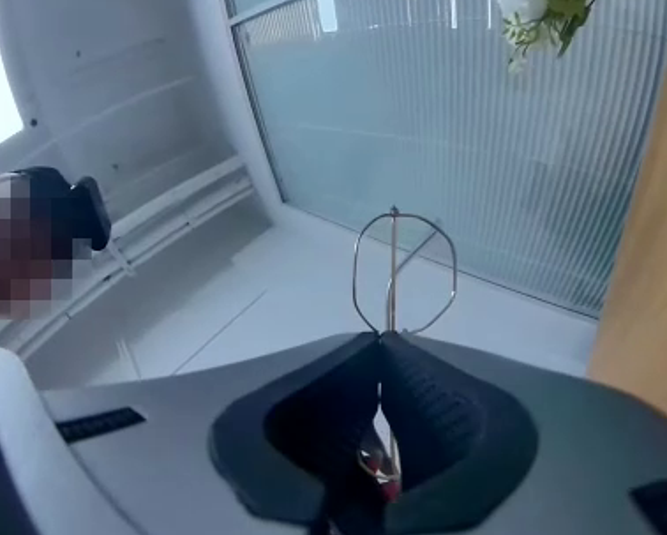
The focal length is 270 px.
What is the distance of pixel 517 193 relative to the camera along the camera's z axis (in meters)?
0.659

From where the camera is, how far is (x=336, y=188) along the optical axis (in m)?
1.250

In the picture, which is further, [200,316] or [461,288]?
[200,316]

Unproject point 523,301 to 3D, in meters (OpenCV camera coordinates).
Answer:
(0.728, 0.164, 0.903)

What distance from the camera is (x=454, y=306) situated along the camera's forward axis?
1.189 metres

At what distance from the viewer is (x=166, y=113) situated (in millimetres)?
1761

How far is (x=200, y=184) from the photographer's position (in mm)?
1618

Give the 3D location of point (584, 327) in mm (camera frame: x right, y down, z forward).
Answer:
(934, 288, 772)

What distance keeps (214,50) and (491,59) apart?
4.881ft

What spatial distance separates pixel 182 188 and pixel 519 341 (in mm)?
1997

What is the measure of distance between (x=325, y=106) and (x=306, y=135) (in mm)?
217

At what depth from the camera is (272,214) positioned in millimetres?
1933

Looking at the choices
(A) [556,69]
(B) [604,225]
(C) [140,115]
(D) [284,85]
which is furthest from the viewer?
(C) [140,115]

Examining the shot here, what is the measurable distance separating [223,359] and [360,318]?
727 millimetres

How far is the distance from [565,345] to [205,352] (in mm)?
1694

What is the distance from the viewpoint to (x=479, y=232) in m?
0.858

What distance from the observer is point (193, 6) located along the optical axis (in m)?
1.033

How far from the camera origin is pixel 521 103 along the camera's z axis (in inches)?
18.88

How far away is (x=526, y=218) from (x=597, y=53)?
512mm

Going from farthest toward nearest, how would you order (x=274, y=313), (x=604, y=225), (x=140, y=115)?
(x=140, y=115) > (x=274, y=313) > (x=604, y=225)

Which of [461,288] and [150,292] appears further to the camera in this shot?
[150,292]

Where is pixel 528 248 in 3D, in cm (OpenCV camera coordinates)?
(65.1, -3.9, 75.7)

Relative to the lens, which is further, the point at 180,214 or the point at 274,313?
the point at 180,214
